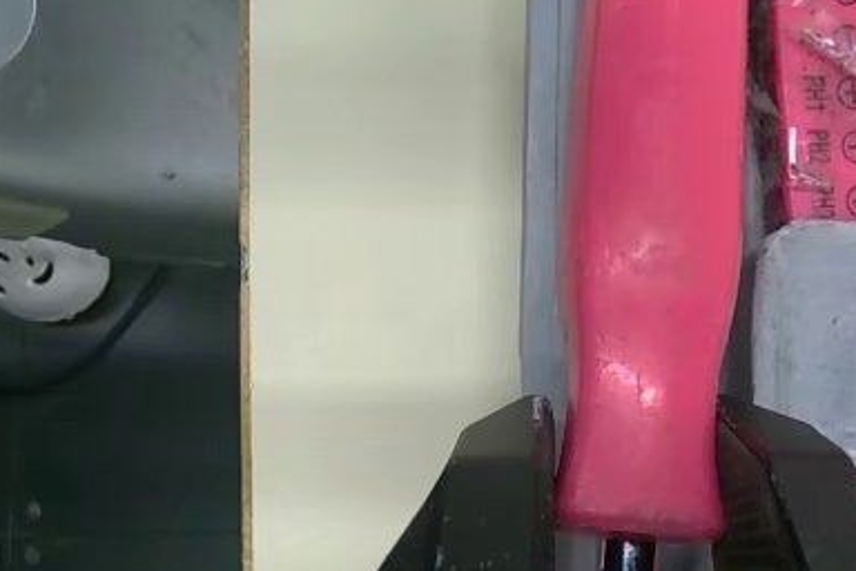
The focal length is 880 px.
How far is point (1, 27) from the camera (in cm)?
20.9
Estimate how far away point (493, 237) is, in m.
0.13
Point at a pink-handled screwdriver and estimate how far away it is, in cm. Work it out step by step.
Pixel: (660, 63)
Opposite edges: (569, 361), (718, 366)
Span in pixels = sqrt((718 - 569)^2 + (366 - 361)^2) = 149 px
Physical span: about 1.6 cm
Distance from the camera = focal length * physical span / span in pixels = 880 * 1.6 / 149 = 9.4 cm
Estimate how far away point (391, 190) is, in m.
0.13
